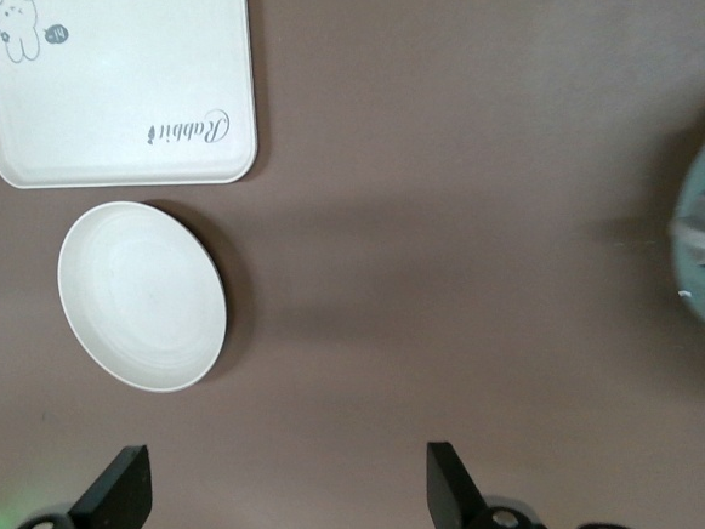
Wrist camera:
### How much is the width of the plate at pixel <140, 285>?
The span of the plate at pixel <140, 285> from edge to edge is 19.6 cm.

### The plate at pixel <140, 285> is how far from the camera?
In camera coordinates, the plate at pixel <140, 285> has a depth of 48.6 cm.

